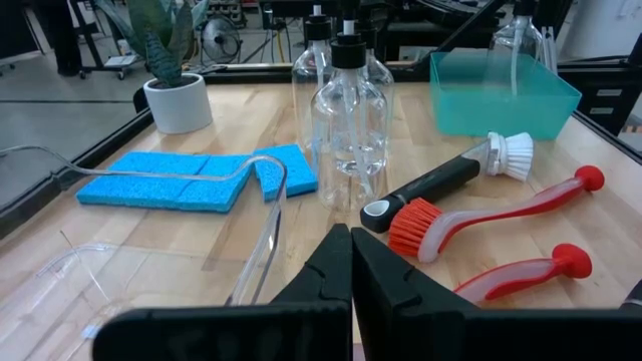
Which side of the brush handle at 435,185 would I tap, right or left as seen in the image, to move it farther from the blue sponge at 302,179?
Left.
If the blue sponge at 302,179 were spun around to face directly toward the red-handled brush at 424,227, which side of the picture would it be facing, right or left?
Right.
